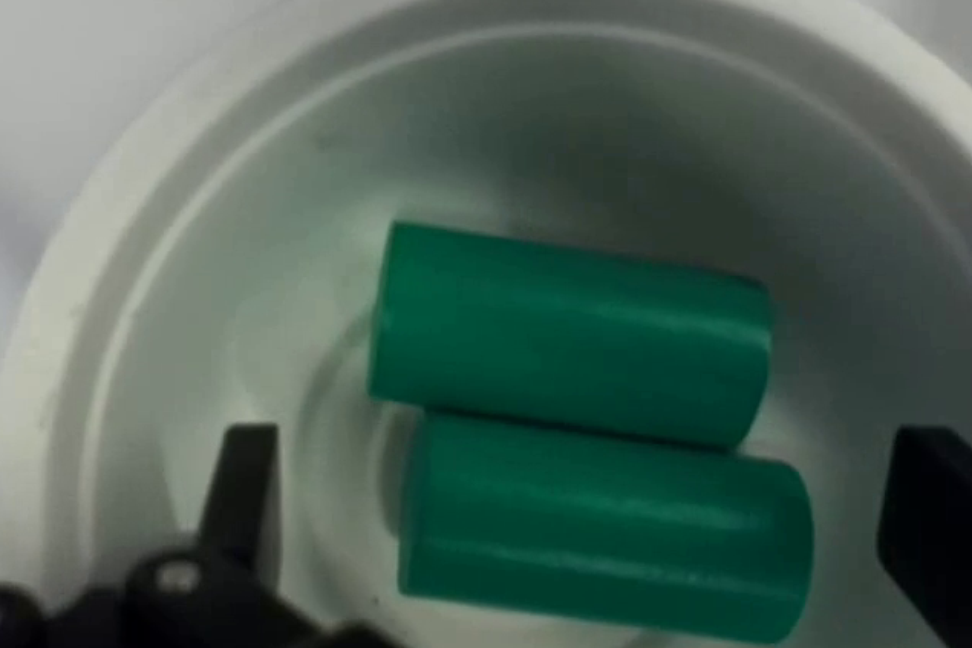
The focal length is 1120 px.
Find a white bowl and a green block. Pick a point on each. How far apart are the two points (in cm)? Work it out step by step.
White bowl: at (585, 86), depth: about 16.4 cm
Green block: at (620, 530), depth: about 17.3 cm
Difference in the image plane: about 6.7 cm
Depth difference = 17.3 - 16.4 = 0.9 cm
Straight-line distance = sqrt(difference in the image plane^2 + depth difference^2) = sqrt(6.7^2 + 0.9^2) = 6.8 cm
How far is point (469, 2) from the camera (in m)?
0.15
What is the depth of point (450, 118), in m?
0.17
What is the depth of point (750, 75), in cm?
15.8
